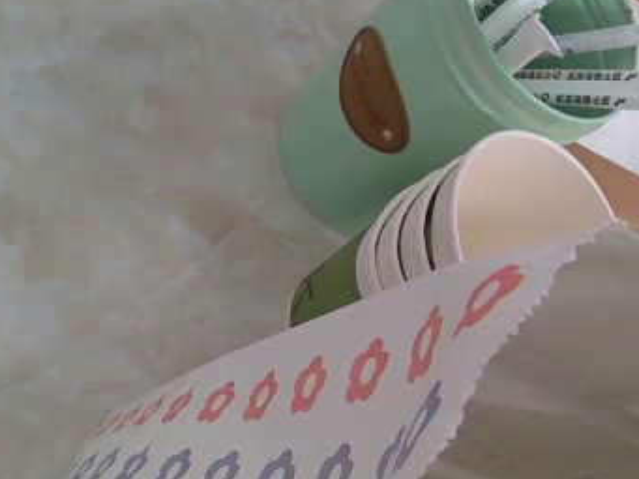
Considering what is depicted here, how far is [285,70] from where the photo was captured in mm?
435

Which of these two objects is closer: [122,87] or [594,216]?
[594,216]

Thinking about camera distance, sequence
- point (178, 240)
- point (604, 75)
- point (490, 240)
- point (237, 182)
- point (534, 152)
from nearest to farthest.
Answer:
point (534, 152), point (490, 240), point (604, 75), point (178, 240), point (237, 182)

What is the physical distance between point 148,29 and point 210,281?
0.136 metres

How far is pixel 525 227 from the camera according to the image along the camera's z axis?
302 millimetres

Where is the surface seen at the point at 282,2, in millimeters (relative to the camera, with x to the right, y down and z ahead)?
(-21, -137, 449)

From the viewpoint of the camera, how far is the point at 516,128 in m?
0.301

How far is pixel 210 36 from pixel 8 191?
0.468ft

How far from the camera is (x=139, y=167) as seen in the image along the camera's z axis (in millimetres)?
372

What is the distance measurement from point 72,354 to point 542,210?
211mm

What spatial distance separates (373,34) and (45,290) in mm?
185

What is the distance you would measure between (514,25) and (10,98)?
0.772 feet

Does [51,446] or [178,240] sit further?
[178,240]

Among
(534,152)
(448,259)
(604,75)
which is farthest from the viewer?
(604,75)

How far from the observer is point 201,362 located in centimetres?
35.3

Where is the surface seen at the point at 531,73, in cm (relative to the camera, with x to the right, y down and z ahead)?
(10.1, -7.8, 35.5)

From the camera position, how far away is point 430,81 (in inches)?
12.24

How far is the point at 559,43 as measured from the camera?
1.160 ft

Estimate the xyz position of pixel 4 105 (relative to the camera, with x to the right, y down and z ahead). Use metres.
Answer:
(-0.142, -0.060, 0.349)

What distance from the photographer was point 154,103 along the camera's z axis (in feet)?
1.271

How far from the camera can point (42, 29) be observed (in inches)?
14.58

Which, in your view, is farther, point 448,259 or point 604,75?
point 604,75
